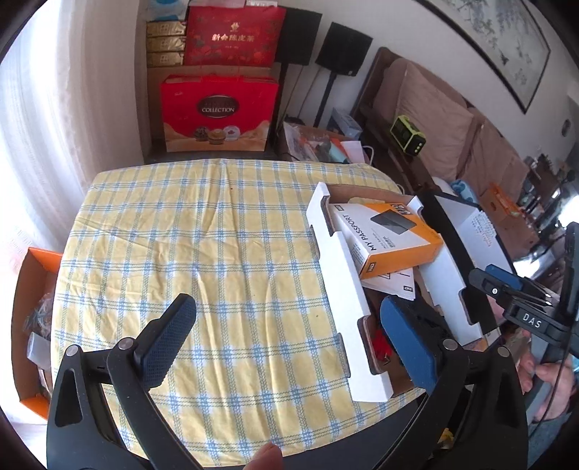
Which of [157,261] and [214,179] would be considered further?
[214,179]

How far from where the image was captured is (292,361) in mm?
196

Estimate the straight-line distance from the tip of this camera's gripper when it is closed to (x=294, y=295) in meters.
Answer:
0.12

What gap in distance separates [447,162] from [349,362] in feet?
3.74

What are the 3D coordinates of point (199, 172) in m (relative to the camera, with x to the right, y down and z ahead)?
(-0.138, -0.095, 0.321)

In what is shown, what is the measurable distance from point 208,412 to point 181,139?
67.5cm

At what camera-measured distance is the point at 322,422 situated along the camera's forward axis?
0.518 ft

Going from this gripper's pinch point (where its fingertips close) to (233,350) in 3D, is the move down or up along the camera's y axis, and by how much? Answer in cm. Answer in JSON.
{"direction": "down", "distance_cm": 7.8}

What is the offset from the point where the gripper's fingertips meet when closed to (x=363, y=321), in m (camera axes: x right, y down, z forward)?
(0.068, 0.046, 0.053)

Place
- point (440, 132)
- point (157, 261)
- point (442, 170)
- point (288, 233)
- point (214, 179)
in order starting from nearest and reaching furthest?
1. point (157, 261)
2. point (288, 233)
3. point (214, 179)
4. point (440, 132)
5. point (442, 170)

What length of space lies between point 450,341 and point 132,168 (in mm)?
429

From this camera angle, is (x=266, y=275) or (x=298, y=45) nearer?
(x=266, y=275)

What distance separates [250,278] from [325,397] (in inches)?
6.04

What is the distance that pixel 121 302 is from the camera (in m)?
0.18

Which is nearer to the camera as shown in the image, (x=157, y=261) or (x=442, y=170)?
(x=157, y=261)

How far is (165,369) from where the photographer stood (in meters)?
0.07

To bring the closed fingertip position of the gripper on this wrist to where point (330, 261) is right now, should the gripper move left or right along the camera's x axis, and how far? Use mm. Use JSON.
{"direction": "right", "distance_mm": 47}

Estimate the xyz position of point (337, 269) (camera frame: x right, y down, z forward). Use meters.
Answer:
(0.051, 0.037, 0.226)

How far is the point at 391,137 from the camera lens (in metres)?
0.70

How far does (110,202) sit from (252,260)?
0.23m

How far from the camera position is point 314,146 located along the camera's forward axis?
73.6 centimetres

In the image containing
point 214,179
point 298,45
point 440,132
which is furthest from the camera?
point 440,132

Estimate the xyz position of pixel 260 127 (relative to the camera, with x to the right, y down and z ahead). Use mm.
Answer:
(-86, -326, 635)

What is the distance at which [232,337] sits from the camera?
197mm

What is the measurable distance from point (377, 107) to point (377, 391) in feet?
3.75

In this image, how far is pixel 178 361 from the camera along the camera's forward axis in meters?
0.17

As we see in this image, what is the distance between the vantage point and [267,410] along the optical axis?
0.523 feet
